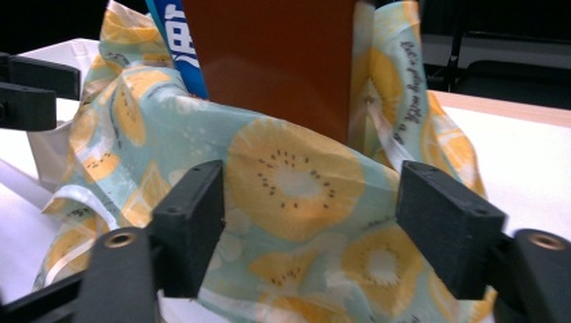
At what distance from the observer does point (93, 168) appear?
0.17 metres

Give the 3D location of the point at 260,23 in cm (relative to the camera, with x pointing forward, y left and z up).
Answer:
(10.7, 0.9, 5.0)

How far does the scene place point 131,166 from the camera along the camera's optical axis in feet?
0.55

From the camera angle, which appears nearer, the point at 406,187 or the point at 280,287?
the point at 406,187

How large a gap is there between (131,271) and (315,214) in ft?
0.22

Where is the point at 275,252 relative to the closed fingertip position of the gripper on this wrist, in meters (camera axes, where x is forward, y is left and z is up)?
(0.006, 0.013, -0.030)

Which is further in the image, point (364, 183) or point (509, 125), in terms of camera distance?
point (509, 125)

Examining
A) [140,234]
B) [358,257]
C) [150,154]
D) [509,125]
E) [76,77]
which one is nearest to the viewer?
[140,234]

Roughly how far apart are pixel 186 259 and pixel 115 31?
0.678 feet

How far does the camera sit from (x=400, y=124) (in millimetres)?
126

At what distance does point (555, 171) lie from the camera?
0.28 metres

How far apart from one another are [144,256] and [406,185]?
7.4 cm

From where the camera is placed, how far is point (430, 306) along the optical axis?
0.345 ft

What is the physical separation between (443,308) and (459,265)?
0.157 feet

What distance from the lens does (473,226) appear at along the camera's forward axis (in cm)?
6.5

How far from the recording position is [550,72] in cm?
92.8

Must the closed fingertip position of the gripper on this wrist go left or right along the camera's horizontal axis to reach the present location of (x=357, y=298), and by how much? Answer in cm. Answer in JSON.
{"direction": "right", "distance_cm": 2.0}

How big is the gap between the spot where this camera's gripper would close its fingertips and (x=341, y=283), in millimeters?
45

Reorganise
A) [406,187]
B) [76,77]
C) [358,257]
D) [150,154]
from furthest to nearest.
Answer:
[76,77]
[150,154]
[358,257]
[406,187]

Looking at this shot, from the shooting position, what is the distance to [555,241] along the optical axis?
0.199 feet

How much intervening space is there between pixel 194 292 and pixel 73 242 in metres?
0.17

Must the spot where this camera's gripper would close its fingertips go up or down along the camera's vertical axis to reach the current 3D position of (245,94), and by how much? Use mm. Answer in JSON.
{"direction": "up", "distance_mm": 33}

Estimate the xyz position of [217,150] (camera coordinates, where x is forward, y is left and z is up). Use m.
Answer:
(0.109, 0.025, 0.004)

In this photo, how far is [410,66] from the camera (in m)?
0.13

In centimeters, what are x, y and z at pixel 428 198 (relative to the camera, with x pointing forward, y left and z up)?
(8.0, -3.9, -1.0)

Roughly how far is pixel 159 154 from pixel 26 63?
142 mm

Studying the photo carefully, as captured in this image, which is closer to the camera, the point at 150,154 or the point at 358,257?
the point at 358,257
